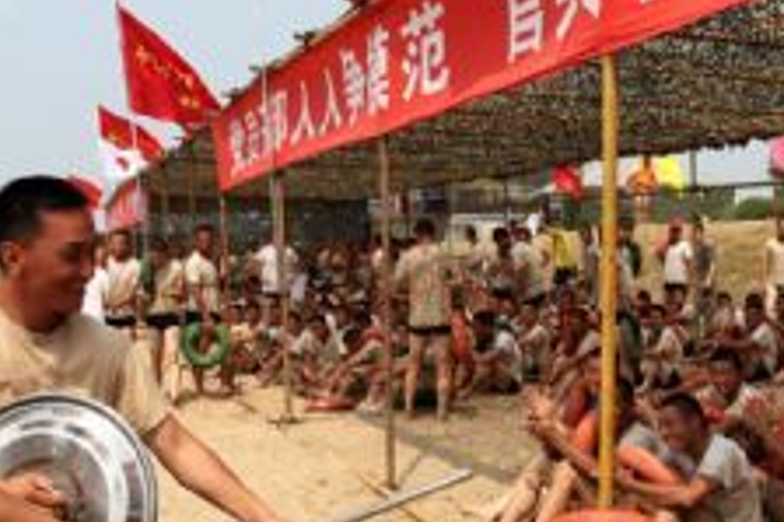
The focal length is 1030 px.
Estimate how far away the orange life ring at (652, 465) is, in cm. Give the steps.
Endpoints: (616, 451), (680, 479)
Real span ≈ 37.8 cm
Span in the image = √((680 - 616)² + (479 - 451)²) = 70 px
Depth = focal length × real span / span in the image = 1030 × 37.8 / 70 = 556.2 cm
